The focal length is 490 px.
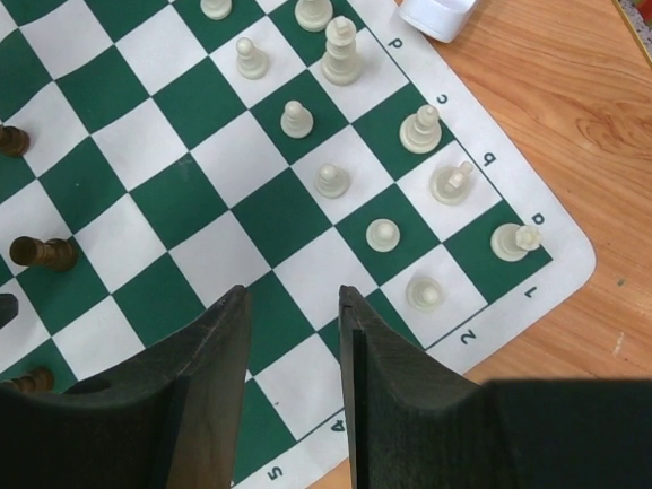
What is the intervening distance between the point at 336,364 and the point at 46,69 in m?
0.216

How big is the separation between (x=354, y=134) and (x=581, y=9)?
132 millimetres

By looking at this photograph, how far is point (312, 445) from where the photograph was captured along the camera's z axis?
0.754 feet

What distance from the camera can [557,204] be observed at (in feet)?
0.772

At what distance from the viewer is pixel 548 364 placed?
23.0 centimetres

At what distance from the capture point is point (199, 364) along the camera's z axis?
0.280ft

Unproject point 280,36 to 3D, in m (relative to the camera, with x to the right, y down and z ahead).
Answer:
(-0.023, -0.108, 0.249)

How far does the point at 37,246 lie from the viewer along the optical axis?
8.49 inches

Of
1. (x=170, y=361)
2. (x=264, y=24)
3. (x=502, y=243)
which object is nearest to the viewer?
(x=170, y=361)

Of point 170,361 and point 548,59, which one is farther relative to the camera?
point 548,59

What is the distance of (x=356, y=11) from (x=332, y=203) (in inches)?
3.97

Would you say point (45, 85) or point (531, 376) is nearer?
point (531, 376)

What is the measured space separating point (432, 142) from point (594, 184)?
0.082m

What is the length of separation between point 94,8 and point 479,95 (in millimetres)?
209

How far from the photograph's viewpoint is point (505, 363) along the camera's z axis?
23.1cm

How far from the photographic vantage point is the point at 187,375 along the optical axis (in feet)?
0.262

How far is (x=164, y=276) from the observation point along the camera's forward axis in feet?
0.787

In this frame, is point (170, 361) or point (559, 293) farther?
point (559, 293)

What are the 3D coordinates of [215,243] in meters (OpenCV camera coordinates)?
(-0.055, -0.001, 0.241)

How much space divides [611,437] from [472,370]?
21.0cm

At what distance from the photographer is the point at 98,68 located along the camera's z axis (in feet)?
0.825

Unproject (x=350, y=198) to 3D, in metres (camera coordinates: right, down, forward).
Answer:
(0.012, -0.023, 0.240)

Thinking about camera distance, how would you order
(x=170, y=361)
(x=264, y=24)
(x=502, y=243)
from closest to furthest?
(x=170, y=361), (x=502, y=243), (x=264, y=24)
